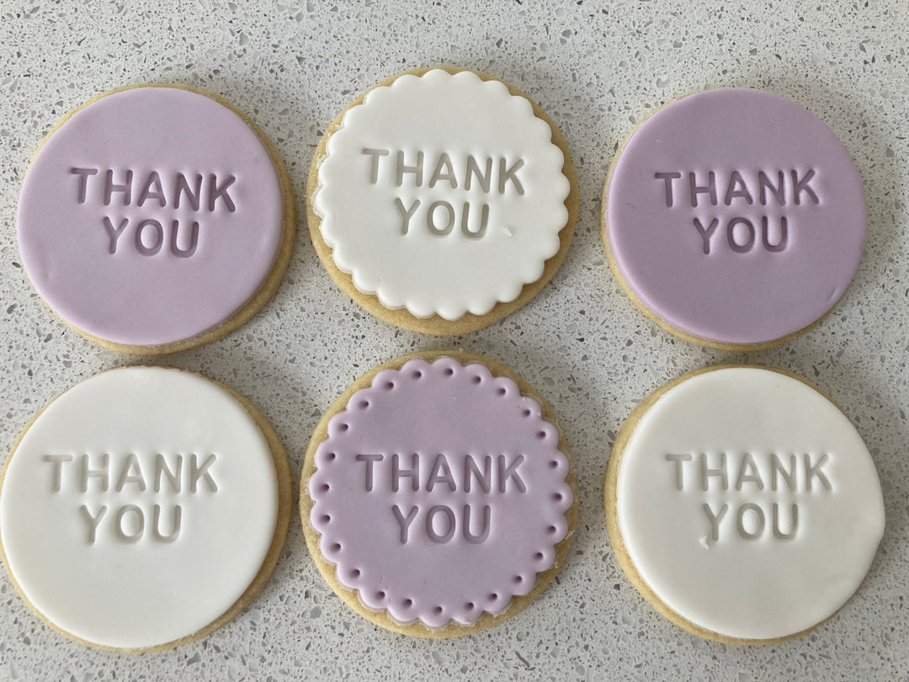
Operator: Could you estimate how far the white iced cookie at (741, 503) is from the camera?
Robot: 0.28 metres
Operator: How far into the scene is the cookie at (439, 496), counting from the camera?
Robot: 0.27 metres
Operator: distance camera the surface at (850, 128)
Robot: 0.30 metres
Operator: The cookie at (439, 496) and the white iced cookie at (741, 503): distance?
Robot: 0.08 metres
